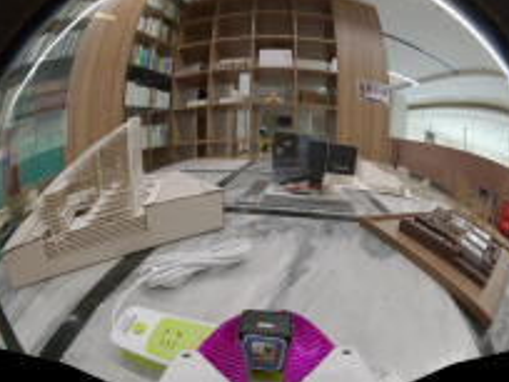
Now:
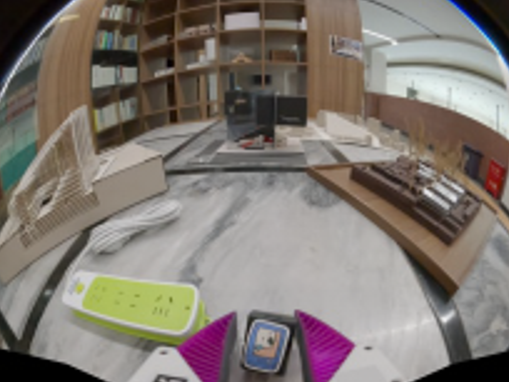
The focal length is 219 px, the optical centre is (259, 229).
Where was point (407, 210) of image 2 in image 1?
[450, 260]
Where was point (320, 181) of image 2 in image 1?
[373, 231]
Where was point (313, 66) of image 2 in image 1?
[342, 111]
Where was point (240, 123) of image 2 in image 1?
[285, 166]
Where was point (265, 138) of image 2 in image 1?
[310, 184]
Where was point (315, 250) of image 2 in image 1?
[387, 299]
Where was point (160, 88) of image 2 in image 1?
[191, 119]
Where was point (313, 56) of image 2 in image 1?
[342, 100]
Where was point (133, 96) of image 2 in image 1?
[164, 122]
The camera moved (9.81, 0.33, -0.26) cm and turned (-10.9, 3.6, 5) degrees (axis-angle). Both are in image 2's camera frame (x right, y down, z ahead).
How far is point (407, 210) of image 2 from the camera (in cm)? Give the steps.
Same point in image 1: (450, 260)
Lens distortion: too large to triangulate
Estimated depth ≈ 35.4 cm
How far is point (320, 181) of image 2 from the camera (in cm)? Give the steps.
Same point in image 1: (373, 231)
Lens distortion: too large to triangulate
Estimated depth ≈ 47.5 cm
